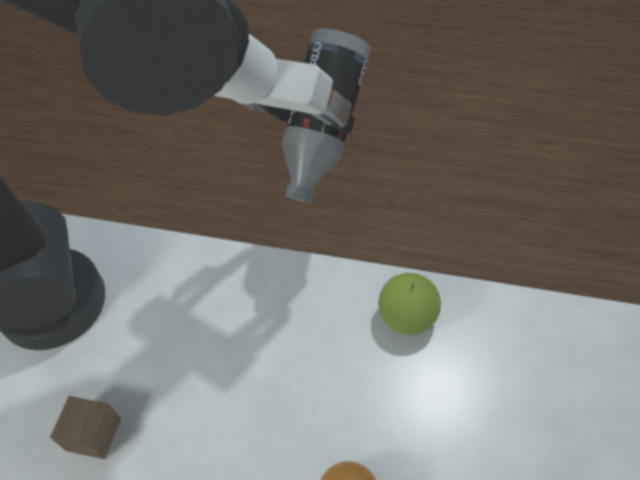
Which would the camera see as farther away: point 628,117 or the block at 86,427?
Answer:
point 628,117
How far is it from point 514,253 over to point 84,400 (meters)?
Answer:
1.190 metres
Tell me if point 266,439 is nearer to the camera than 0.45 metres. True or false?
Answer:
false
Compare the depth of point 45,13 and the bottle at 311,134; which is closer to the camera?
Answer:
point 45,13
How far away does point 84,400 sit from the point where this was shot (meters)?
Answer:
0.686 metres
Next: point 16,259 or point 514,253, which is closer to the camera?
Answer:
point 16,259
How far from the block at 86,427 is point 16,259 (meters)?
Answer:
0.194 metres
